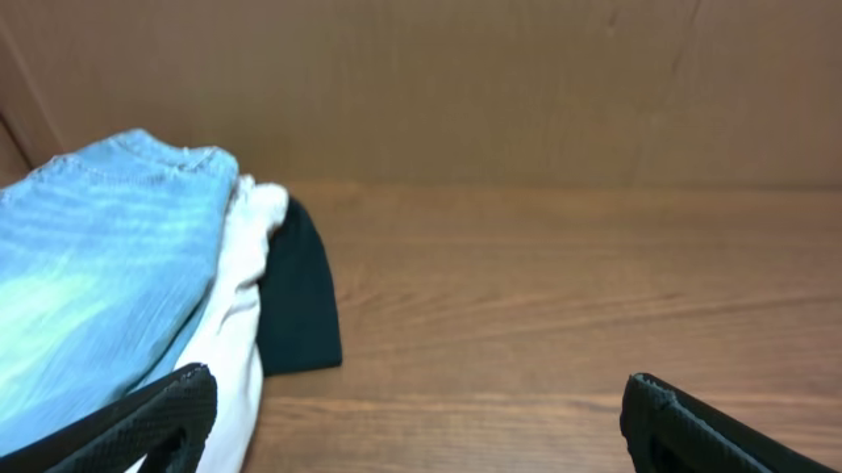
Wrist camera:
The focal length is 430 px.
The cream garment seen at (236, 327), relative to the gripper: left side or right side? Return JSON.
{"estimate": "left"}
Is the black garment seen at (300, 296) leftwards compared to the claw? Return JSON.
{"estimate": true}
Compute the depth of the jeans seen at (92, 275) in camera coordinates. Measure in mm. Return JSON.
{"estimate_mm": 336}
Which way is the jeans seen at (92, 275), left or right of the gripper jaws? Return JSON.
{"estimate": "left"}
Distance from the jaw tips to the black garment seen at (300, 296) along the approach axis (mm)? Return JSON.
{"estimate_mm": 252}
